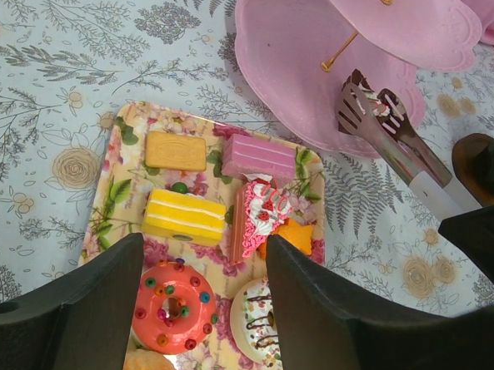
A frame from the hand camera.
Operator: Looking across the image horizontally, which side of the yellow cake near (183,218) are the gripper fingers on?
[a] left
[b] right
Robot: b
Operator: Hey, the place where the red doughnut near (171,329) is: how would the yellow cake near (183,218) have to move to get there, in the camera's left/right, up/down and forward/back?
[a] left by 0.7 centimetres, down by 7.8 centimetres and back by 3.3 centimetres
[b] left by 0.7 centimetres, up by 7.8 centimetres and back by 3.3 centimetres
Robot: a
